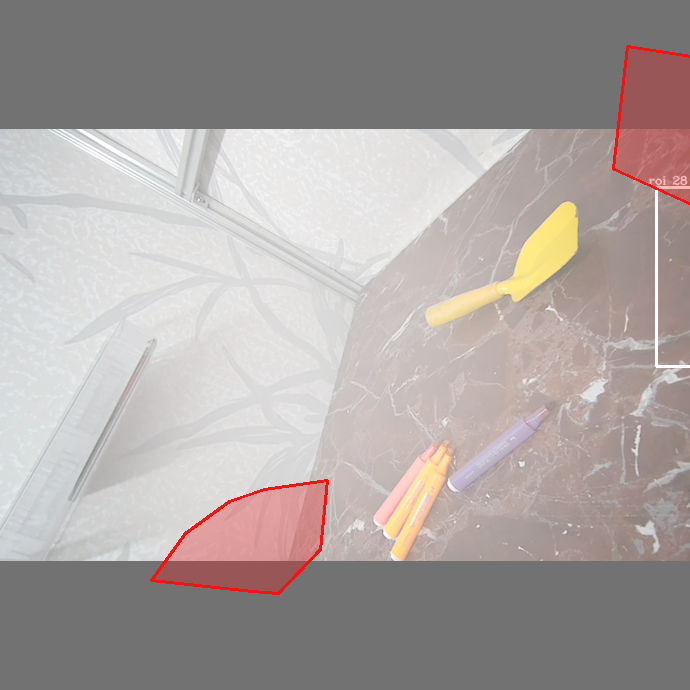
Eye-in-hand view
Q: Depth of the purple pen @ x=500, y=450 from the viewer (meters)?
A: ~0.346 m
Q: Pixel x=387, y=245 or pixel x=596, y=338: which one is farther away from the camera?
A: pixel x=387, y=245
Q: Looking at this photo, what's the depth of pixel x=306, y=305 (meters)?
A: ~0.929 m
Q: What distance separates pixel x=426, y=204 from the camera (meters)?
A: ~0.728 m
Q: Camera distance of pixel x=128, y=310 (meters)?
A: ~0.763 m
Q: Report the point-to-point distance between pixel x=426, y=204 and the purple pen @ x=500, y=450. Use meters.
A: ~0.491 m
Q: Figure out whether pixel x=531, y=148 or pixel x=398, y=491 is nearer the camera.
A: pixel x=398, y=491
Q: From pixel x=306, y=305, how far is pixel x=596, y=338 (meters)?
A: ~0.676 m
